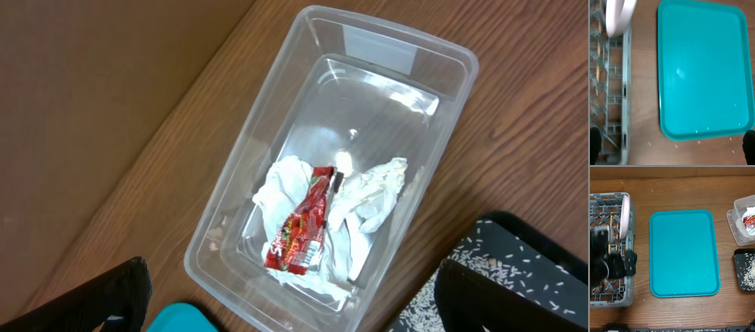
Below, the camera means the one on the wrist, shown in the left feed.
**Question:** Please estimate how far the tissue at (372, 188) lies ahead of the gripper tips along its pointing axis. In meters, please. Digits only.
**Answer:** 0.230

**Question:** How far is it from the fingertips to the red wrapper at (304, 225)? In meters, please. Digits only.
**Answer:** 0.253

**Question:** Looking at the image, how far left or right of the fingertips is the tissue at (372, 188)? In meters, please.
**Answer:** 0.092 right

